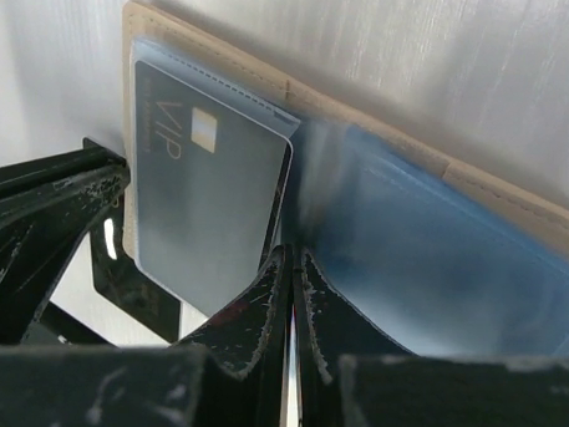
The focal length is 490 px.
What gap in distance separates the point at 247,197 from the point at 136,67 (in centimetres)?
5.3

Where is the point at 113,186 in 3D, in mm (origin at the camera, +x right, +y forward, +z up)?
(-60, 175, 10)

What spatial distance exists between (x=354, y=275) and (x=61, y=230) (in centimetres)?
10.2

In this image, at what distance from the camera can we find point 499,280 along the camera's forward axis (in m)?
0.118

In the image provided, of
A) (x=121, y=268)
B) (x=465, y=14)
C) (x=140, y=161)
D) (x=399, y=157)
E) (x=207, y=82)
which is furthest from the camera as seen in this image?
(x=121, y=268)

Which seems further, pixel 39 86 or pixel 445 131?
pixel 39 86

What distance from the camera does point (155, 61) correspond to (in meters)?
0.146

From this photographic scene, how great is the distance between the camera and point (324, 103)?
12.4 cm

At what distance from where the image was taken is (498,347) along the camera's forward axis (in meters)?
0.127

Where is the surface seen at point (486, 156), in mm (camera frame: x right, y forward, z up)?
(46, 108, 13)

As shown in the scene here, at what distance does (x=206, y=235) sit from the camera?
16.7cm

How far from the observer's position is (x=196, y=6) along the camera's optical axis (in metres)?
0.133

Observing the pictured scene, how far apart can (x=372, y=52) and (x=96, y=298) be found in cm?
19.0

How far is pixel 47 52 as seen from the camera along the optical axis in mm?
178

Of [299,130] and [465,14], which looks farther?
[299,130]

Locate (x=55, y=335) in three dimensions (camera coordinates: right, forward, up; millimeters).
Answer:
(-132, 290, -70)

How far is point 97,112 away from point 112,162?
0.020 m

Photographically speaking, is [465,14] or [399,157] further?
[399,157]

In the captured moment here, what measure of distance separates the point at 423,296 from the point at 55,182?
120 mm

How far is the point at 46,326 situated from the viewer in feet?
0.962

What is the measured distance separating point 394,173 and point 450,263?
27mm

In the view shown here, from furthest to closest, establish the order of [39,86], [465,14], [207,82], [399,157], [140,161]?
[39,86] > [140,161] > [207,82] > [399,157] > [465,14]

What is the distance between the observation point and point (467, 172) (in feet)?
0.365
